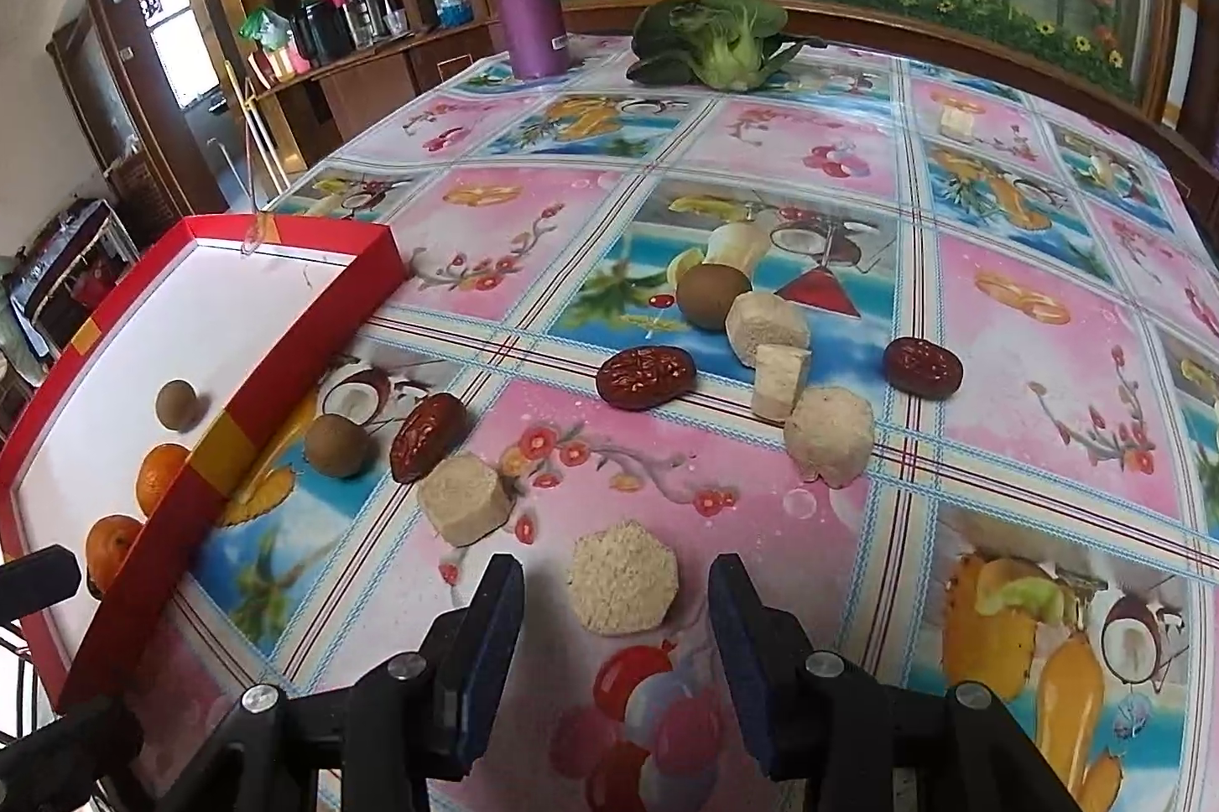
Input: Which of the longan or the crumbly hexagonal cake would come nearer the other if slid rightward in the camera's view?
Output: the longan
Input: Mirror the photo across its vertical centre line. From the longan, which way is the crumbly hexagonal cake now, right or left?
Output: left
